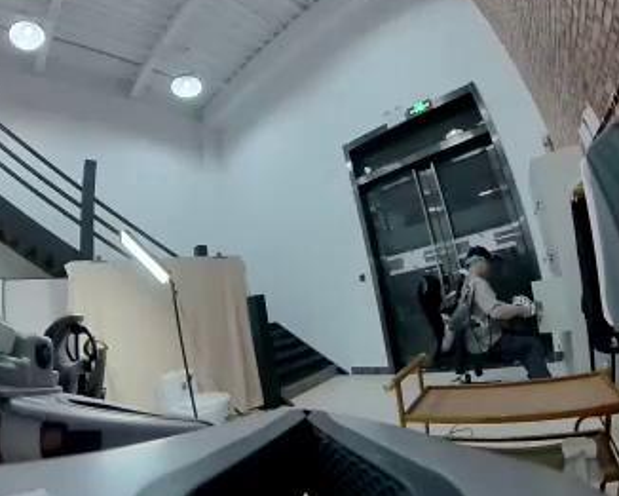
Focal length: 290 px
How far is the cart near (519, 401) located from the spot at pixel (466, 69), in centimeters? 369.3 centimeters.
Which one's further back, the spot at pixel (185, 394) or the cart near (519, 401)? The spot at pixel (185, 394).
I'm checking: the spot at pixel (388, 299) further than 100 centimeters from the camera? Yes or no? Yes.
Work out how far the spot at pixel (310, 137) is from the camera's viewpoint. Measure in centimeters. 425.9 centimeters.
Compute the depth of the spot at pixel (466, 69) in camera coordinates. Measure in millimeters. 2955 millimeters.
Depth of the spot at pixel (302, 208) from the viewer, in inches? 168.2 inches.
